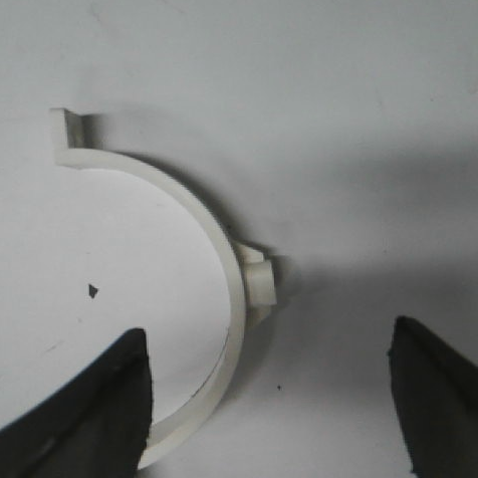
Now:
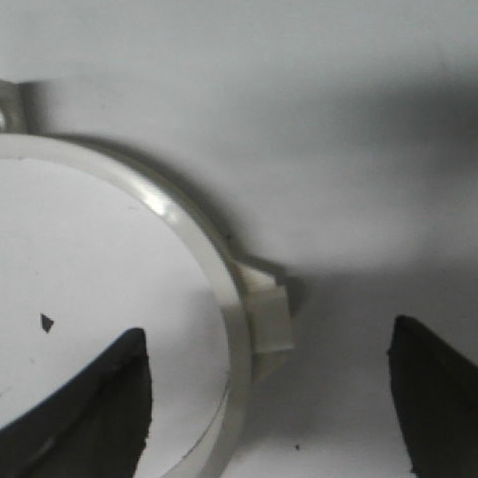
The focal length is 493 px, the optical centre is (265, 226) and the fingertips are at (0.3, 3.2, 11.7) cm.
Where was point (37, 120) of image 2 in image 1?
[94, 141]
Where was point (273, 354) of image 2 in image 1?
[262, 308]
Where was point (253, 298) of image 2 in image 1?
[247, 268]
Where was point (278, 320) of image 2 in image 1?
[266, 284]
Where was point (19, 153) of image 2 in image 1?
[89, 162]
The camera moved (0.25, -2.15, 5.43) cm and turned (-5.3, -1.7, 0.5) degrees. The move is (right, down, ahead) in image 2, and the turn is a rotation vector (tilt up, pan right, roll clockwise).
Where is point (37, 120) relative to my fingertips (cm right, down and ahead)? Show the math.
Match in image 1: (94, 141)
Lens distortion: small
Corrected for the turn = (94, 141) rotated by (5.3, 1.7, -0.5) degrees = (106, 96)
Parallax in x = 106 - 37 = 69 px
Pixels from centre = 106 - 265 = -159 px
Depth = (focal length × move right - pixels from centre × move ahead) / parallax = (493 × 0.25 - (-159) × 5.43) / 69 = (123.25 - (-863.37)) / 69 = 986.62 / 69 = 14.3 cm
Right of the camera = (x - centre x) × depth / focal length = (37 - 265) × 14.3 / 493 = -6.6 cm
Down from the camera = (y - centre y) × depth / focal length = (120 - 226) × 14.3 / 493 = -3.1 cm
Offset = (right, down, depth) - fingertips = (-6.6, -3.1, 14.3) - (0.3, 3.2, 11.7) = (-6.9, -6.3, 2.6) cm
Would closing now pinch that exact spot? no
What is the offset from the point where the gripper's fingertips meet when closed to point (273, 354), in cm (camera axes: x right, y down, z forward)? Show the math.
Match in image 1: (262, 308)
Lens distortion: small
Corrected for the turn = (262, 308) rotated by (5.3, 1.7, -0.5) degrees = (277, 262)
Parallax in y = 262 - 354 = -92 px
Pixels from centre = 262 - 226 = 36 px
Depth = (focal length × move down - pixels from centre × move ahead) / parallax = (493 × (-2.15) - 36 × 5.43) / (-92) = (-1059.95 - 195.48) / (-92) = -1255.43 / (-92) = 13.6 cm
Right of the camera = (x - centre x) × depth / focal length = (273 - 265) × 13.6 / 493 = 0.2 cm
Down from the camera = (y - centre y) × depth / focal length = (354 - 226) × 13.6 / 493 = 3.5 cm
Offset = (right, down, depth) - fingertips = (0.2, 3.5, 13.6) - (0.3, 3.2, 11.7) = (-0.1, 0.3, 1.9) cm
Would closing now pinch that exact spot? no
